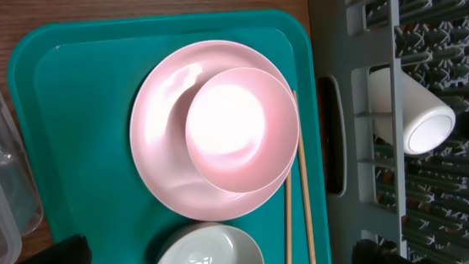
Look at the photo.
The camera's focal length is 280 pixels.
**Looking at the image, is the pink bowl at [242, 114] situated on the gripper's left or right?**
right

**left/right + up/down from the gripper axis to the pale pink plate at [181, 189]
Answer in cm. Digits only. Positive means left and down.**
[4.2, 8.7]

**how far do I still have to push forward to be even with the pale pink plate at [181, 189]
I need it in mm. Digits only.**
169

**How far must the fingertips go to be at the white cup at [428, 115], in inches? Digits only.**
11.0

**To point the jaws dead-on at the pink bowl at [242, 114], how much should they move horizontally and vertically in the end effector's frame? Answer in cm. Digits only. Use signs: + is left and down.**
[-2.3, 2.3]

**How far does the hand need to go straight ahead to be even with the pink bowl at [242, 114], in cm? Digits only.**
21.8

